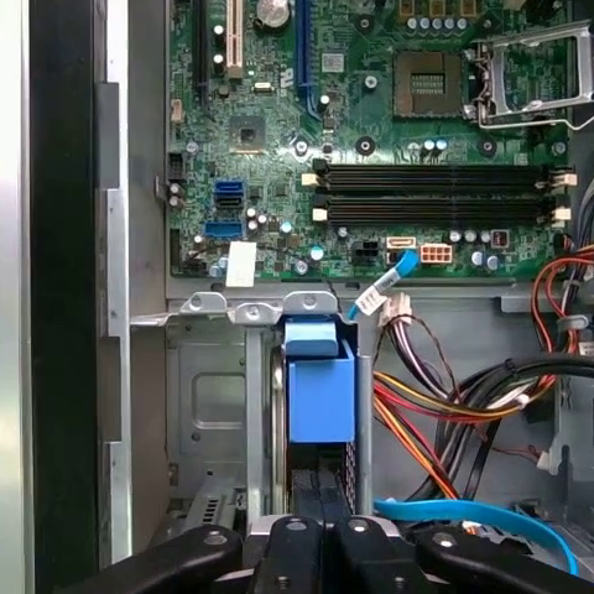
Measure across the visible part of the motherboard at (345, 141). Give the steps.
Physical span ≈ 24.6 cm
Opposite edges: (168, 141), (568, 141)
Span in the image = 568 - 168 = 400 px
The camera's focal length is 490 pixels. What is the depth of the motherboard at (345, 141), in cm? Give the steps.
Distance from the camera = focal length × physical span / span in the image = 490 × 24.6 / 400 = 30.1 cm
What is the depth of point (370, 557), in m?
0.099
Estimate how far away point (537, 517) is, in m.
0.308
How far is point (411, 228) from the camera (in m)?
0.298
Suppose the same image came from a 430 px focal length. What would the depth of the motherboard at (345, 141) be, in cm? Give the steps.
Distance from the camera = focal length × physical span / span in the image = 430 × 24.6 / 400 = 26.4 cm
